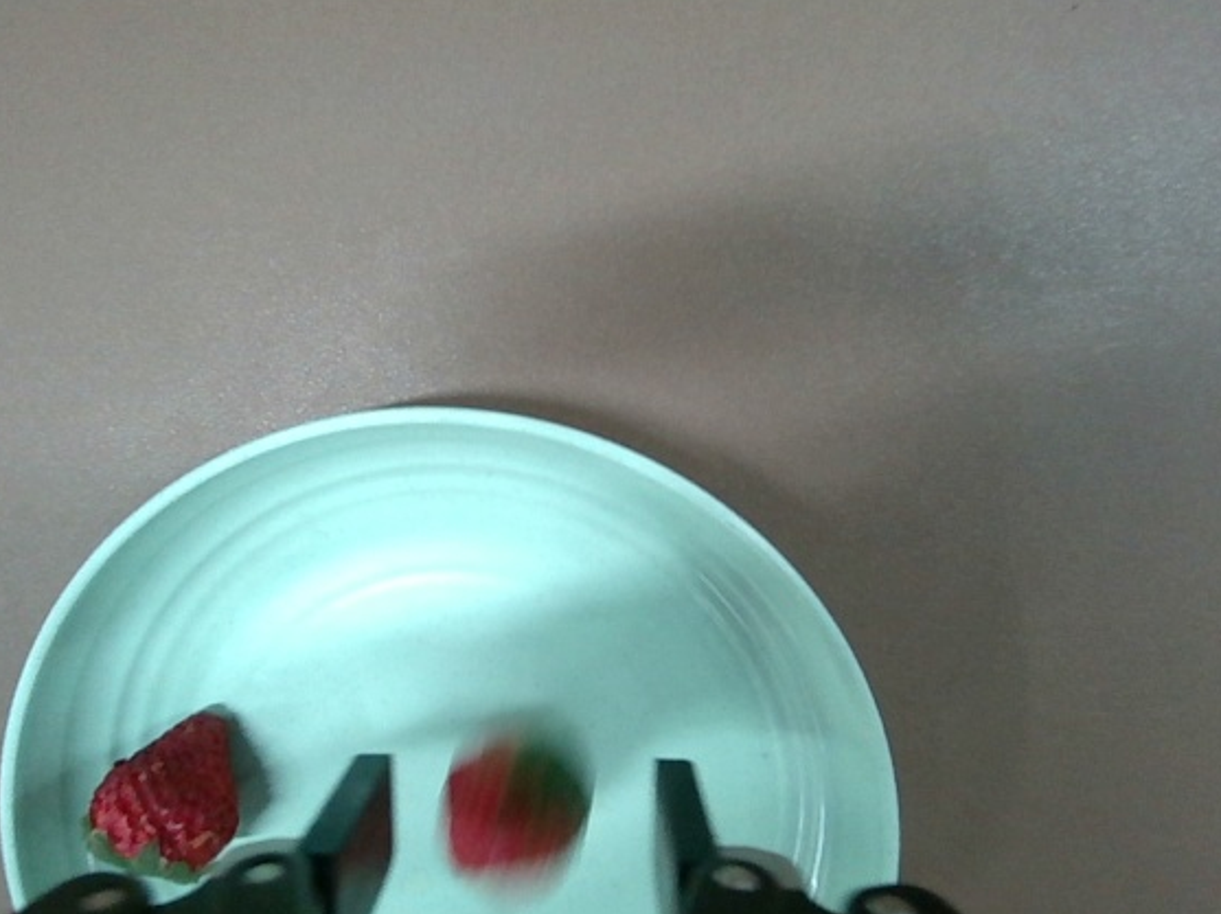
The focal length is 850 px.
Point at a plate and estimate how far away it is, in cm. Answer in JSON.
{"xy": [400, 579], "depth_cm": 19.7}
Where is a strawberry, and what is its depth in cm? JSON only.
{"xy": [161, 818], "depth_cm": 18.4}
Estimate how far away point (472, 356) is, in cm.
19.3
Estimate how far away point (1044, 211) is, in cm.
18.5
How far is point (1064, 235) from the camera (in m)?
0.18
